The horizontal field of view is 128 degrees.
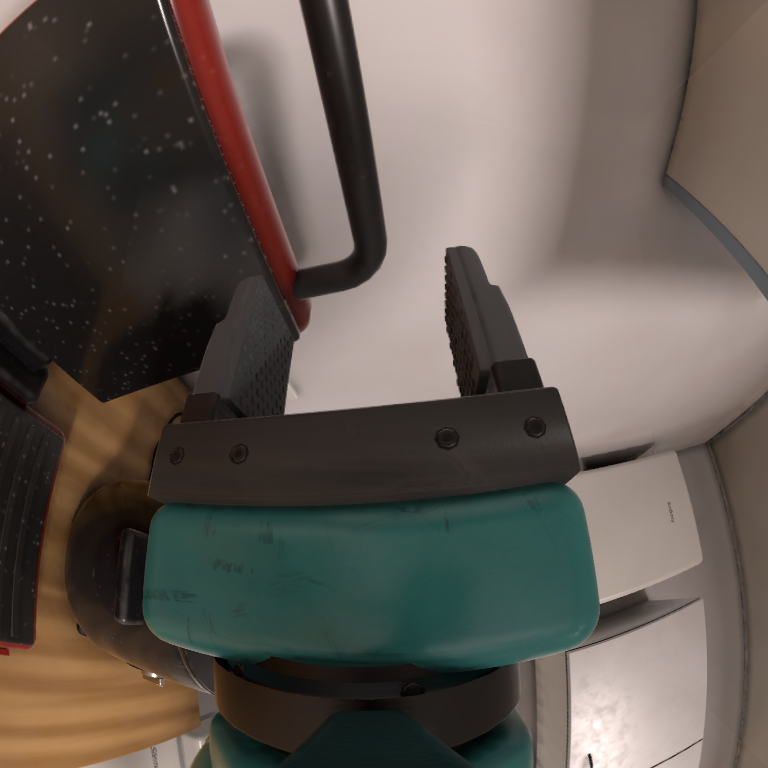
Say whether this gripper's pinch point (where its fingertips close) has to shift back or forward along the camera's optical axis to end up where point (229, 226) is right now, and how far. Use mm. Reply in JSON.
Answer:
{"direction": "forward", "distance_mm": 30}

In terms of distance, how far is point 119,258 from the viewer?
0.482 ft

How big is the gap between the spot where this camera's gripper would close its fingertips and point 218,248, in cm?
10.1

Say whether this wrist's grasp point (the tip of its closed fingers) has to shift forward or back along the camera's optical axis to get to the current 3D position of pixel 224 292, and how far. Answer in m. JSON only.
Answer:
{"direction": "forward", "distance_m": 0.064}

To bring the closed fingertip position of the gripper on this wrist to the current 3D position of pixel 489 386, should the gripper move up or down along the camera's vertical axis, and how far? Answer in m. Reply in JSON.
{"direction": "down", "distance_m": 0.033}

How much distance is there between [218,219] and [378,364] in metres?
0.367

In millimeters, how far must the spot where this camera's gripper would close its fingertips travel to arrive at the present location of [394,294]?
274

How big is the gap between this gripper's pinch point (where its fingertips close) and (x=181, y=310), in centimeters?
13.9

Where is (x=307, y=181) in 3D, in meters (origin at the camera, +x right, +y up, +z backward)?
(-0.069, 0.182, -0.266)

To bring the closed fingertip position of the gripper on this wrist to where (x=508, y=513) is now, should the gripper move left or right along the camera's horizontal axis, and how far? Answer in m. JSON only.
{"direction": "right", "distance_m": 0.031}

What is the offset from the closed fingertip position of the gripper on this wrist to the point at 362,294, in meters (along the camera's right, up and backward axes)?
(-0.016, 0.071, -0.262)

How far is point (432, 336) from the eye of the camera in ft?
1.497

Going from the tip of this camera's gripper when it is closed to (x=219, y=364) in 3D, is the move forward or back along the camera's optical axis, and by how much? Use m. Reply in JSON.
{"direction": "back", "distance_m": 0.036}

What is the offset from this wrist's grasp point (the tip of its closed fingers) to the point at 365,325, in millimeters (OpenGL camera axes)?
(-15, 42, -306)

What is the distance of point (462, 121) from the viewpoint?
0.725 feet

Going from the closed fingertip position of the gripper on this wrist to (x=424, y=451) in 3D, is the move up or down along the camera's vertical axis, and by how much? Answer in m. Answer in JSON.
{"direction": "down", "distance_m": 0.045}

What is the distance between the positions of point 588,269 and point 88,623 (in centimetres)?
68.2

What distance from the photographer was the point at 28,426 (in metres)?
0.182

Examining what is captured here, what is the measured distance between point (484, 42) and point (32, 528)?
1.767ft

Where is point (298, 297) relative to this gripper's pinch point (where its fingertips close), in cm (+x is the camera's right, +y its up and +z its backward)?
(-5.0, 2.7, -9.9)
